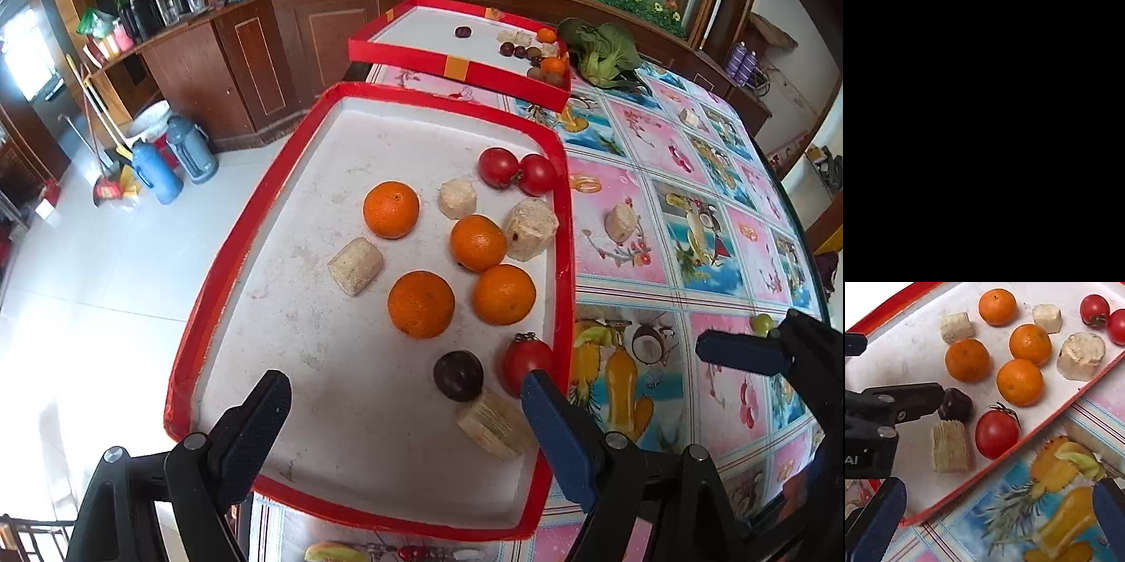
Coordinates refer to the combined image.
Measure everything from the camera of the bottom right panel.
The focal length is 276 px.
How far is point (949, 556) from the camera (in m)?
0.174
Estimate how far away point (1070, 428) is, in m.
0.209
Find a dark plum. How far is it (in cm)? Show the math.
Position in the image: (956, 404)
Edges: (952, 420), (963, 392)
Apparent span = sqrt((963 - 952)^2 + (420 - 392)^2) = 30 px
Real span: about 2.2 cm
Distance from the camera = focal length * real span / apparent span = 276 * 2.2 / 30 = 20.2 cm
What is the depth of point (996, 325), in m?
0.260
